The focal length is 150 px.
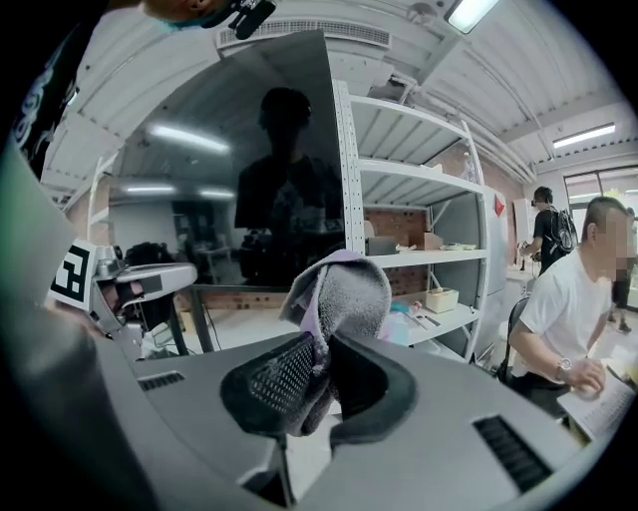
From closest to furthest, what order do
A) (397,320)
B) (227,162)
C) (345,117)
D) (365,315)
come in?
(365,315), (227,162), (345,117), (397,320)

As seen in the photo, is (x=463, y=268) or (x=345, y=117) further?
(x=463, y=268)

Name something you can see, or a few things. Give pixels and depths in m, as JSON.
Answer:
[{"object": "cloth", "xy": [339, 290], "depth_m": 0.109}, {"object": "screen", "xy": [249, 180], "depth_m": 0.261}]

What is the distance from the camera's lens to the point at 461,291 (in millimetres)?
982

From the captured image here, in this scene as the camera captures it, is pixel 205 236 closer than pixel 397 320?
Yes

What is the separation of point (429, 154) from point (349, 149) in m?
1.07

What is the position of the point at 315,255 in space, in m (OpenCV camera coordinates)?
(-0.014, 0.001, 0.274)

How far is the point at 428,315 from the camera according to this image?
0.84 metres

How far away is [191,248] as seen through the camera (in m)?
0.29

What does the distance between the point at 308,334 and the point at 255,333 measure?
929 mm

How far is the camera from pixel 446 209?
1.10m

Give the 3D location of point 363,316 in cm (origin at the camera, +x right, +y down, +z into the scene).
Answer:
(3.0, 4.7, 10.7)

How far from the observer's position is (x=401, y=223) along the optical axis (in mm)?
1338

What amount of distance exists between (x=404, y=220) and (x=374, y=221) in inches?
13.00

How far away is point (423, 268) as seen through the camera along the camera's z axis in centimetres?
139.2

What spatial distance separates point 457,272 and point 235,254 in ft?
5.04

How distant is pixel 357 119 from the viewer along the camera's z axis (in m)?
0.74

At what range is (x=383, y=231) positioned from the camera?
131.9 cm
